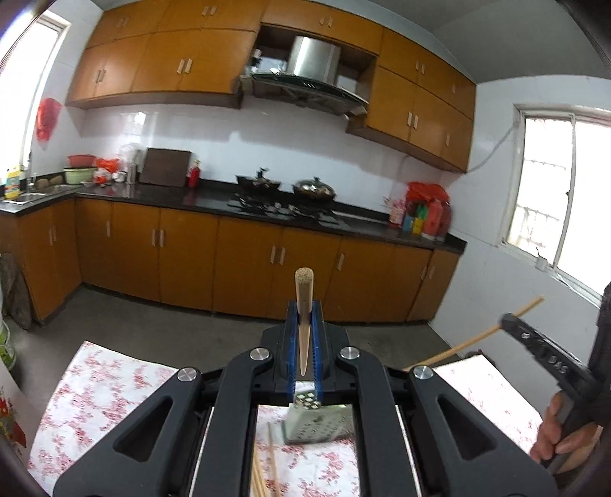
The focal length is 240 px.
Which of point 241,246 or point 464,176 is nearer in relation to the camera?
point 241,246

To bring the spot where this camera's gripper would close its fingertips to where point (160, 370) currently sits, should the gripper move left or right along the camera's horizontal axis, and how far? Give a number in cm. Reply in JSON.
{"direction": "left", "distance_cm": 29.5}

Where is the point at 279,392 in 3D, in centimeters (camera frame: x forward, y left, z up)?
(6.5, 0.8, -4.6)

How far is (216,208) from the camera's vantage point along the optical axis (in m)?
1.277

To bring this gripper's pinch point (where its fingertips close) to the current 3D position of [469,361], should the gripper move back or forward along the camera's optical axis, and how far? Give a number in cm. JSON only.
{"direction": "forward", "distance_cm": 47.3}

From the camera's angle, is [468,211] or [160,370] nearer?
[160,370]

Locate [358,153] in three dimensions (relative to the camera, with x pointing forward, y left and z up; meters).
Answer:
(1.883, -0.461, 0.815)

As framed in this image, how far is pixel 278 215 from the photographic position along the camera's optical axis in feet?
4.593

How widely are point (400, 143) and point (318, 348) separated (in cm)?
195.9

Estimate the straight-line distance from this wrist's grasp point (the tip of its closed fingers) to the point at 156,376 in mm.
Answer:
430

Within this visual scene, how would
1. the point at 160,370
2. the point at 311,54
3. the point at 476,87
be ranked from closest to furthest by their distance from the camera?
the point at 160,370 → the point at 311,54 → the point at 476,87

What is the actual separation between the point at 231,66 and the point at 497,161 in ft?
7.039

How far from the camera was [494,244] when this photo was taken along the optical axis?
141.5cm

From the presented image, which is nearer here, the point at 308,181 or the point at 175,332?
the point at 175,332

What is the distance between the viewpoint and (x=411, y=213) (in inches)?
79.25

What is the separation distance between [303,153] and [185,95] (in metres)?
1.037

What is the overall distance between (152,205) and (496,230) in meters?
2.438

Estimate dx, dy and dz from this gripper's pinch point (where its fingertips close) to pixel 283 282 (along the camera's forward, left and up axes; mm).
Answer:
(1375, 137, -182)

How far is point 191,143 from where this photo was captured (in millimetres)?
1596

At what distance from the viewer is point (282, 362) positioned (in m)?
0.076

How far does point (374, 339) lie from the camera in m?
1.670

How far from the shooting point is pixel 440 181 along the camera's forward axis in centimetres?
209.0

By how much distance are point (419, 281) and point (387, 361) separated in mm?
695

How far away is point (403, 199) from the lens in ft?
6.824

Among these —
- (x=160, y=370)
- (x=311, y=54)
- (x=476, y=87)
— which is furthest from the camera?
(x=476, y=87)

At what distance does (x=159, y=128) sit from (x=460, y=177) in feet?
8.922

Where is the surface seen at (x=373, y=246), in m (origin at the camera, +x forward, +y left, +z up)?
(1.548, -0.461, 0.012)
